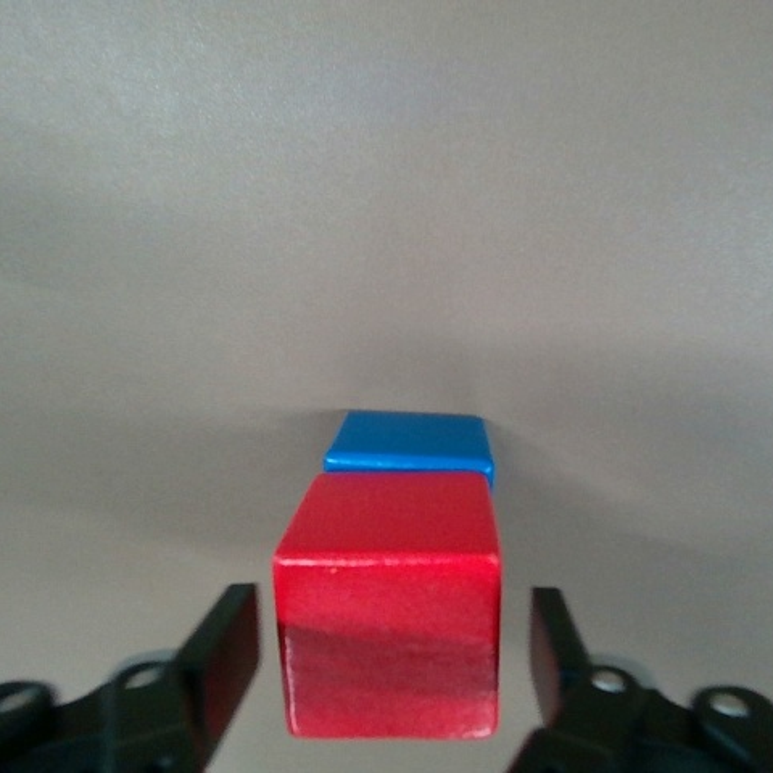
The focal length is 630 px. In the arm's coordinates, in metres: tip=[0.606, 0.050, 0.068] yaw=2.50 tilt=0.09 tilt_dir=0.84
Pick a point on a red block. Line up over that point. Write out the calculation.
Red block: pixel (388, 619)
Where the gripper would land: (399, 615)
Gap right in the image ≈ -0.001 m
Gap up in the image ≈ 0.014 m
Image right, in the arm's axes = (cos(yaw), sin(yaw)) = (cos(2.50), sin(2.50)) = (-0.801, 0.598)
Image up, in the arm's axes = (-sin(yaw), cos(yaw)) = (-0.598, -0.801)
Move = gap right · image right + gap up · image up = -0.001 · (-0.801, 0.598) + 0.014 · (-0.598, -0.801) = (-0.008, -0.012) m
New position = tip + move = (0.606, 0.050) + (-0.008, -0.012) = (0.598, 0.038) m
Distance to move = √((-0.008)² + (-0.012)²) = 0.014 m
Lined up before moving (within 0.02 m)? 0.014 < 0.02, so yes
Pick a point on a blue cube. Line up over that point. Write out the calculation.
Blue cube: pixel (411, 443)
Where the gripper would land: (399, 615)
Gap right in the image ≈ 0.002 m
Gap up in the image ≈ 0.035 m
Image right, in the arm's axes = (cos(yaw), sin(yaw)) = (cos(2.50), sin(2.50)) = (-0.801, 0.598)
Image up, in the arm's axes = (-sin(yaw), cos(yaw)) = (-0.598, -0.801)
Move = gap right · image right + gap up · image up = 0.002 · (-0.801, 0.598) + 0.035 · (-0.598, -0.801) = (-0.023, -0.027) m
New position = tip + move = (0.606, 0.050) + (-0.023, -0.027) = (0.583, 0.023) m
Distance to move = √((-0.023)² + (-0.027)²) = 0.035 m
Lined up before moving (within 0.02 m)? 0.035 ≥ 0.02, so no
